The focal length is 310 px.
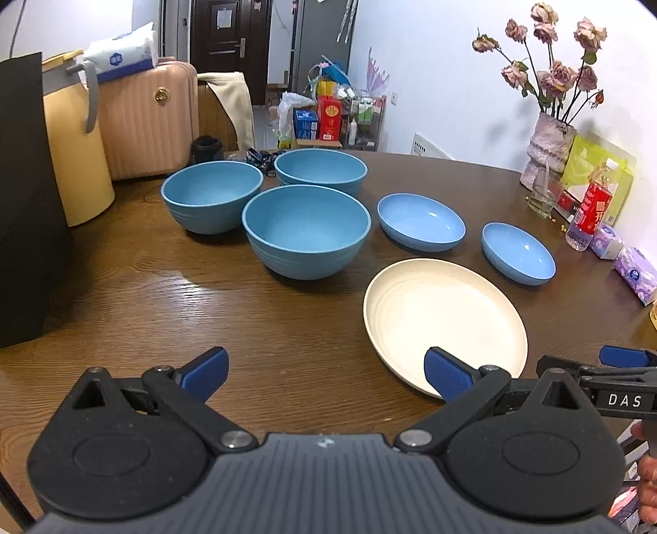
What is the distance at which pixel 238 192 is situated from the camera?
1.483ft

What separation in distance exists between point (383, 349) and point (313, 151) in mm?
369

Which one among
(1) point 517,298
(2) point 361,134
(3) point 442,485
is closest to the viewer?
(3) point 442,485

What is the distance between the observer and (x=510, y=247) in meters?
0.462

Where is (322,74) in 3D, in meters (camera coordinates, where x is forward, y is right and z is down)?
(2.298, -0.049, -1.748)

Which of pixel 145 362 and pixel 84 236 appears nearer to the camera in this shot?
pixel 145 362

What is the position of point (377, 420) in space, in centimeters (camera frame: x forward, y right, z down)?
(24.4, 4.3, 12.8)

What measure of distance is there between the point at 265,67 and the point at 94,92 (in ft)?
14.053

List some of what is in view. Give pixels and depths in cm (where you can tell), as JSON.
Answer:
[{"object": "yellow jug", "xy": [74, 152]}, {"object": "pink suitcase", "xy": [148, 119], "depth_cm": 44.7}, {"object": "brown wooden table", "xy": [164, 304], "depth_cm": 31.3}, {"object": "black box", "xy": [24, 197]}]

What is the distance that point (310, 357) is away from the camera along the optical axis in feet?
0.947

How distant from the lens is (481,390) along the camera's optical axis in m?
0.079

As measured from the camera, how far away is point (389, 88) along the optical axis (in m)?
1.792

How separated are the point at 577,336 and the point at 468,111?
1.132 meters

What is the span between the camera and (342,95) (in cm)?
188.0

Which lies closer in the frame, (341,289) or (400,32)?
(341,289)

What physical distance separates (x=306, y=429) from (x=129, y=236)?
38.0 centimetres

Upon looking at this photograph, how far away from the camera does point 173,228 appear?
0.422m

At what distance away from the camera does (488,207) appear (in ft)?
1.934
